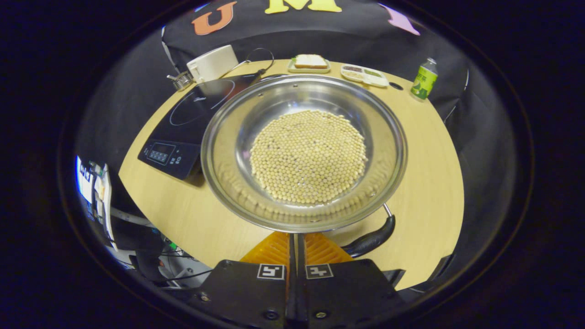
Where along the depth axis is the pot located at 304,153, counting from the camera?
6.9in
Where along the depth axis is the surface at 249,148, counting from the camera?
7.2in
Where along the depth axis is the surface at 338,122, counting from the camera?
7.3in
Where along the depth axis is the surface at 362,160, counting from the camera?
6.4in
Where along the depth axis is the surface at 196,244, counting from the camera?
6.7in
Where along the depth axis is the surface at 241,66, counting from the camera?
20.6in
